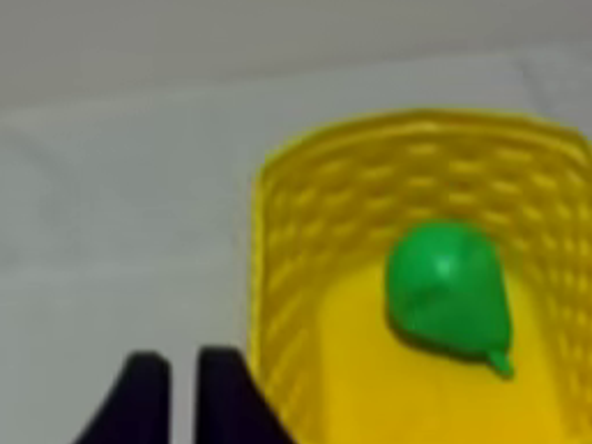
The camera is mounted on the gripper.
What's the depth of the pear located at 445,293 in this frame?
44.7 centimetres.
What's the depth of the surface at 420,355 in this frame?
47.4 centimetres.
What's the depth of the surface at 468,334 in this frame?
45.7 centimetres.
